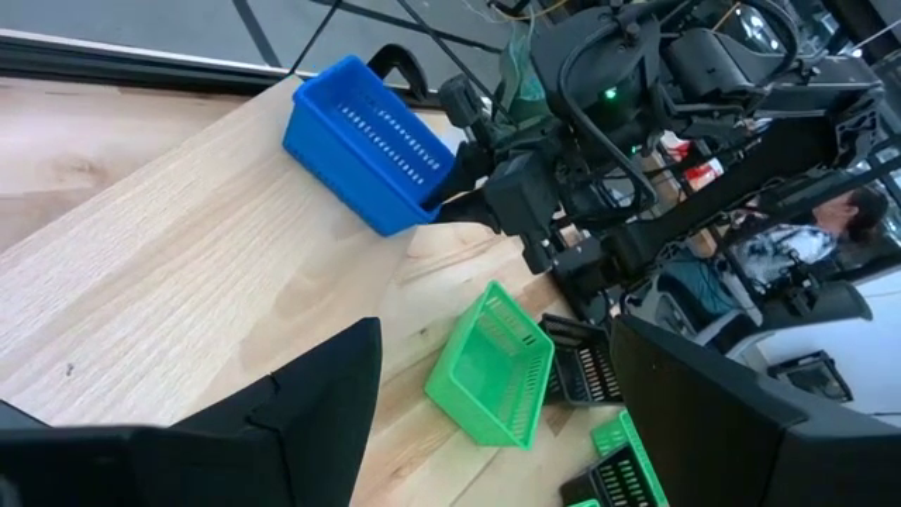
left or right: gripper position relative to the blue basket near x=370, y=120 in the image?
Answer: right
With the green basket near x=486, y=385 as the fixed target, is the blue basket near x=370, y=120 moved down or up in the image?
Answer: down
